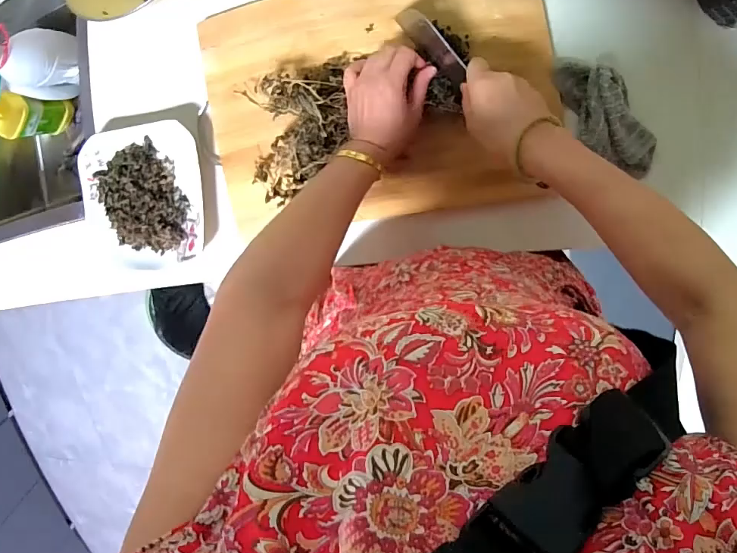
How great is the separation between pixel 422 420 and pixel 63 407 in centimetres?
217.0

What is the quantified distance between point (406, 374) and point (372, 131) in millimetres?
309

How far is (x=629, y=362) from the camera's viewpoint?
19.4 centimetres

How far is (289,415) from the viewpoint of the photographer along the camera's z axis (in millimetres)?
191

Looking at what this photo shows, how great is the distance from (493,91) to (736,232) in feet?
1.45

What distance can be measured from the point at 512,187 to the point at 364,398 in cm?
42.7

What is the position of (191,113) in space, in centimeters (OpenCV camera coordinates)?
(-22.4, -20.6, 53.2)

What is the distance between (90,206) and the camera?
0.59 metres

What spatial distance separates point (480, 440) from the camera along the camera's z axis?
0.564ft

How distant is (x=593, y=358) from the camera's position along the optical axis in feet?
0.61

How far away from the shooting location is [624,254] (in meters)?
0.30

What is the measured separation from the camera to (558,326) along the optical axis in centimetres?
20.3

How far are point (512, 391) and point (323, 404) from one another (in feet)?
0.27

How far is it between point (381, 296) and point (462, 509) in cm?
27.3

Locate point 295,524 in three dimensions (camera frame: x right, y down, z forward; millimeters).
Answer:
(-29, 92, 156)

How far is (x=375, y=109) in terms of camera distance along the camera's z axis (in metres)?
0.43

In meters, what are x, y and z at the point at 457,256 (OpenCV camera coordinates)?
(0.081, -0.018, 0.424)

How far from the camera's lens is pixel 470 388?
0.19 meters
